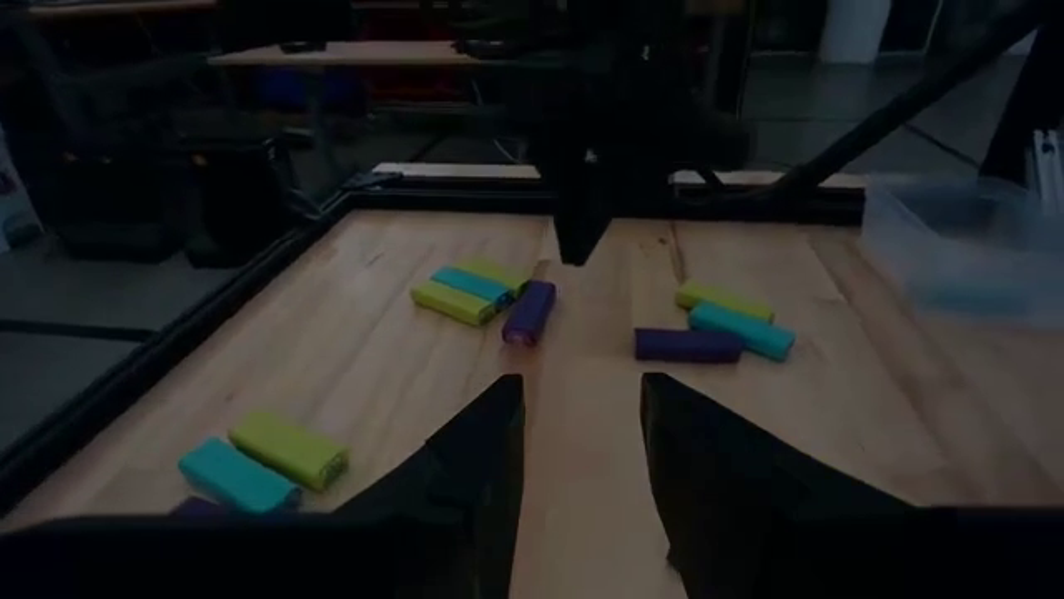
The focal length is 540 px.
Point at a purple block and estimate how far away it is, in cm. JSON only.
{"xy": [667, 346], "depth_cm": 39.3}
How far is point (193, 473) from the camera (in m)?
0.299
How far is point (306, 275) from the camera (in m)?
0.526
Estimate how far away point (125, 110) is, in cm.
300.2
